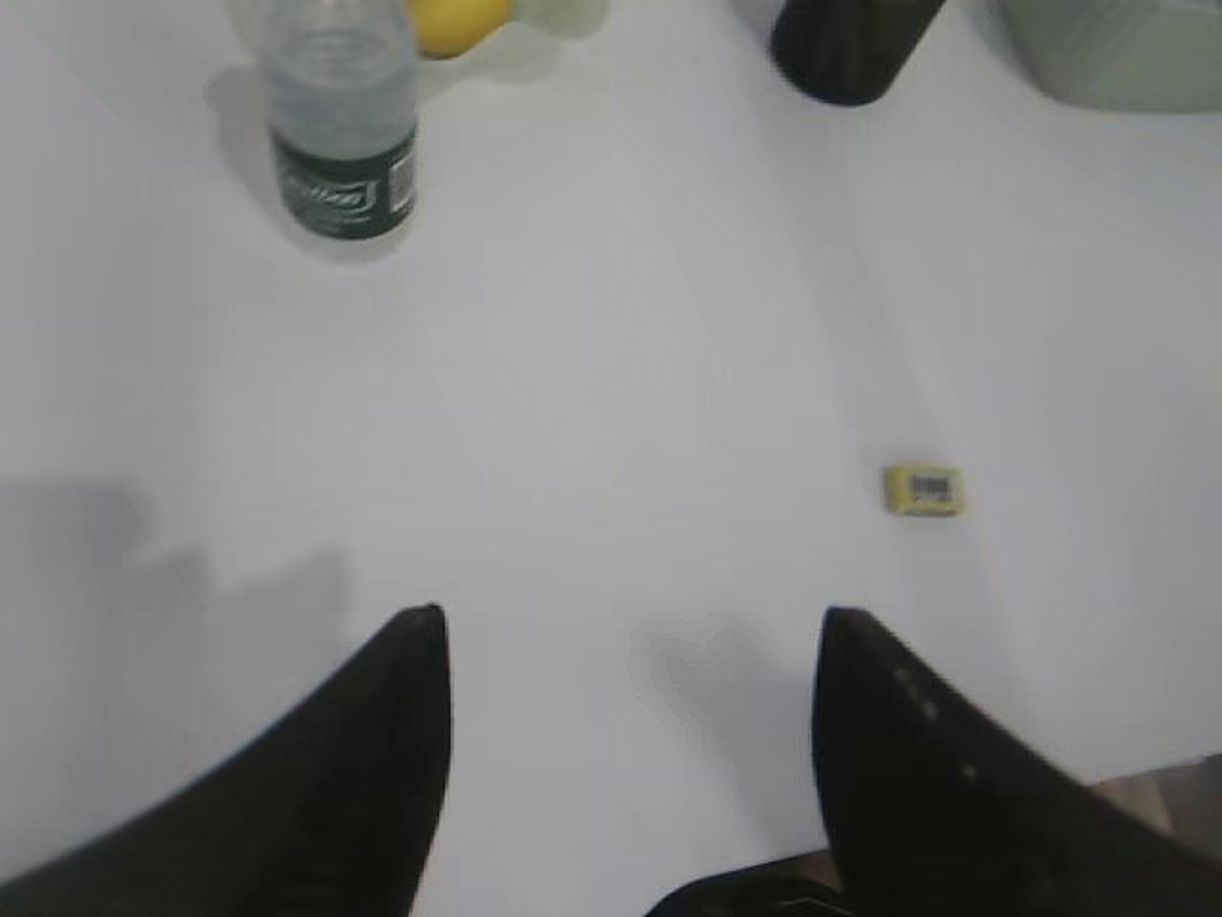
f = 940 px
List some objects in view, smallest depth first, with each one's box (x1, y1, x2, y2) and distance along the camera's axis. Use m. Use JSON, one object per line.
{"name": "clear plastic bottle", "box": [229, 0, 418, 239], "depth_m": 0.338}
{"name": "yellow object", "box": [886, 466, 966, 516], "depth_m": 0.432}
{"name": "black cylindrical container", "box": [771, 0, 943, 105], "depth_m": 0.506}
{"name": "gray-green container", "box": [1002, 0, 1222, 111], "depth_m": 0.538}

